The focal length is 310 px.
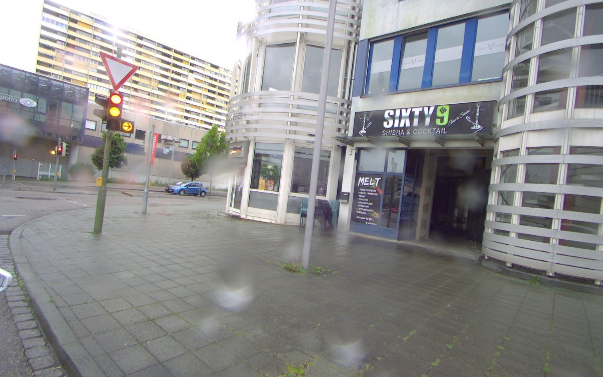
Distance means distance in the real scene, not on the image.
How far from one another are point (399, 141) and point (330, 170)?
11.6 feet

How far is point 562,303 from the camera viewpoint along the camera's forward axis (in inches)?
201

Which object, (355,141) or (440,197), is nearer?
(355,141)

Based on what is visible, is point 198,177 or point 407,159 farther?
point 198,177

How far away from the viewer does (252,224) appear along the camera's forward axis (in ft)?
39.8

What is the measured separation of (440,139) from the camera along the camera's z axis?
9.65 metres

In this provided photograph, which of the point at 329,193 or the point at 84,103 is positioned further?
the point at 84,103

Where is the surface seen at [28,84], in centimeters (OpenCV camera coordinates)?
(-3265, -1279, 3686)

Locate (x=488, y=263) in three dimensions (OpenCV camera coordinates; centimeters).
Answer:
(436, 150, 727)

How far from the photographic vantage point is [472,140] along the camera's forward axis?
9.07m

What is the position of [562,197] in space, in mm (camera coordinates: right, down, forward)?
(5121, 15, 6128)

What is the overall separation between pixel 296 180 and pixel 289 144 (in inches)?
54.9

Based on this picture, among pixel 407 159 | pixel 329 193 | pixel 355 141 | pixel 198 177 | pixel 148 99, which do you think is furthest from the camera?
pixel 198 177

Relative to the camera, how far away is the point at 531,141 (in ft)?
21.6

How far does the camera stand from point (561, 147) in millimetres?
6241

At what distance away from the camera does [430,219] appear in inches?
492

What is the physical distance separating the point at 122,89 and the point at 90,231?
3321 mm

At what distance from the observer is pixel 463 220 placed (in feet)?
54.5

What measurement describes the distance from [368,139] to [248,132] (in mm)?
5375

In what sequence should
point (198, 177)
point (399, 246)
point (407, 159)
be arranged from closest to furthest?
point (399, 246), point (407, 159), point (198, 177)

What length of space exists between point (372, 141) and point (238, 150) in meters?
5.95

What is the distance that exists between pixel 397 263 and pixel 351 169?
540cm

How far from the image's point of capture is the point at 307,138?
11.9 metres
